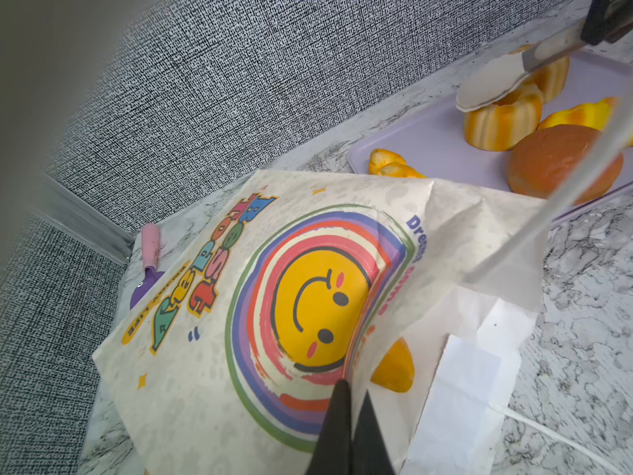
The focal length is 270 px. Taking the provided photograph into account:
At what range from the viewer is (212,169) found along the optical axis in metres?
0.558

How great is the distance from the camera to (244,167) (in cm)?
56.5

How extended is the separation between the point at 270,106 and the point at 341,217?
43.0 centimetres

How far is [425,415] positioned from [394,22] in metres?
0.569

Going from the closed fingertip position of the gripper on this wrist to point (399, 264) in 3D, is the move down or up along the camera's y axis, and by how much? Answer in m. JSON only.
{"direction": "up", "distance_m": 0.041}

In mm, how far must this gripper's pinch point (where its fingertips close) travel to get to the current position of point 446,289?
51

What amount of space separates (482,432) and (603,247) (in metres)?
0.196

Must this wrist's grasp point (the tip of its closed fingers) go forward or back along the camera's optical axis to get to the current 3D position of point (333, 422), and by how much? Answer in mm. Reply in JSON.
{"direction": "back", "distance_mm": 21}

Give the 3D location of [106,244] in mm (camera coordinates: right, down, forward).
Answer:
(-402, 14, 570)

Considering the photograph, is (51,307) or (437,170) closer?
(437,170)

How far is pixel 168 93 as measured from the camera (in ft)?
1.544

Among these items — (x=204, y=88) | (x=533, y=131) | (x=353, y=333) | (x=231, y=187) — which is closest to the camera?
(x=353, y=333)

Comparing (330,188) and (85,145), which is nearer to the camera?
(330,188)

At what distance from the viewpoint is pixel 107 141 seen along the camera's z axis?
0.493 metres

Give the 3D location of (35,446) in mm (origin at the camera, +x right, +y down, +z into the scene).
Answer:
(-331, 231, 354)

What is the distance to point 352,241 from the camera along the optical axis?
0.143m

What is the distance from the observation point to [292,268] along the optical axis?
15.5cm

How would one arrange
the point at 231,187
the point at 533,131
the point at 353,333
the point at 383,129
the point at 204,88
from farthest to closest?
the point at 231,187
the point at 204,88
the point at 383,129
the point at 533,131
the point at 353,333

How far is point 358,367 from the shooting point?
0.092 metres

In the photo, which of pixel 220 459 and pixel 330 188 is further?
pixel 330 188

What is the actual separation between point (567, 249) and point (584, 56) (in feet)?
1.132

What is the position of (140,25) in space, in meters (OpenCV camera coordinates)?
(-0.244, -0.280, 0.415)

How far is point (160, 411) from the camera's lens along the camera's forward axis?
164 millimetres

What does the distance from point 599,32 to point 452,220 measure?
21.9cm

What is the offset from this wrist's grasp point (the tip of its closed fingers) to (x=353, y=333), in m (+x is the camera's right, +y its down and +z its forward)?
(0.007, -0.012, 0.027)

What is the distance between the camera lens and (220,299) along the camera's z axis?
0.175 meters

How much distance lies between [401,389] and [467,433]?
0.054 meters
